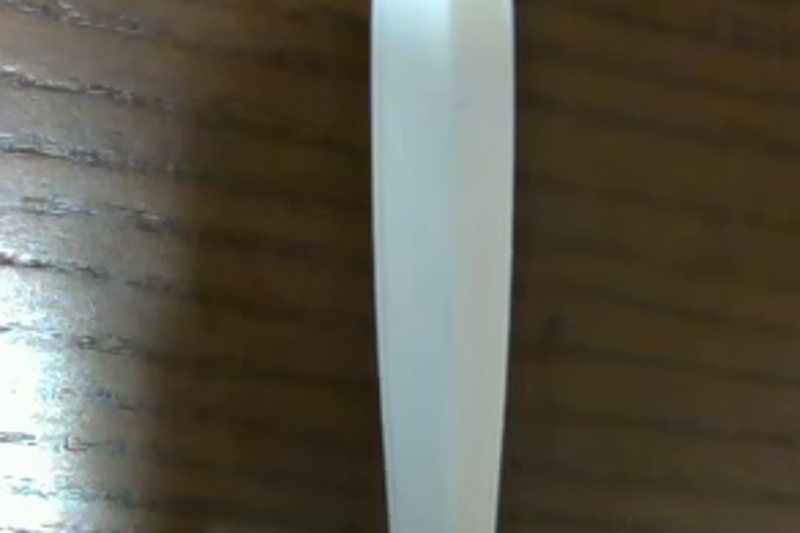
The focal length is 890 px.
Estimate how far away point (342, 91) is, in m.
0.074
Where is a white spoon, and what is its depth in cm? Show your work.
Location: (468, 244)
Opposite edges: (383, 388), (503, 391)
Apparent size = √((503 - 383)² + (391 - 388)²) = 120 px
True size ≈ 1.1 cm
Distance from the camera = focal length × true size / apparent size = 890 × 1.1 / 120 = 8.2 cm
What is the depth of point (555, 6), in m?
0.071
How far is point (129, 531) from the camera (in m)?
0.090
